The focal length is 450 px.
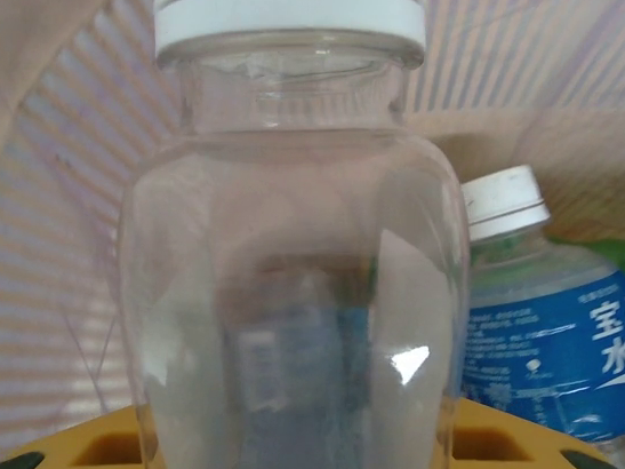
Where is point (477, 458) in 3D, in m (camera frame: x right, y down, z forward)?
(0.026, 0.035, 0.071)

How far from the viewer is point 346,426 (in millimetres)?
60

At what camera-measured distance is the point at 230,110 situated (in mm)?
71

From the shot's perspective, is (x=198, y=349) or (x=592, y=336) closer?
(x=198, y=349)

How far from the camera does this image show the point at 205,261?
0.06 metres

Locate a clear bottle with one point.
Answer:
(296, 304)

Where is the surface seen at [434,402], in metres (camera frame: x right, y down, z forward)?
(0.017, 0.023, 0.064)

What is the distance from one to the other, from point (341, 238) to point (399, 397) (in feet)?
0.08

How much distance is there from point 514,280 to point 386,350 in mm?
112

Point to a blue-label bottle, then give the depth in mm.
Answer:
(553, 326), 147 mm

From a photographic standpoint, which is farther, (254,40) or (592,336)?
(592,336)

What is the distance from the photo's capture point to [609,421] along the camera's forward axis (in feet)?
0.46

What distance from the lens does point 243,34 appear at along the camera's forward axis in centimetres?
6.3

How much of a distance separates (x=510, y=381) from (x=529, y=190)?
6.6 centimetres

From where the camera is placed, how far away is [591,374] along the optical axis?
5.63 inches

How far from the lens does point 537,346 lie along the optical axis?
0.486ft

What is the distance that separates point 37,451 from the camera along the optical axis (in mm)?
63

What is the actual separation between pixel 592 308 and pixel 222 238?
5.28 inches
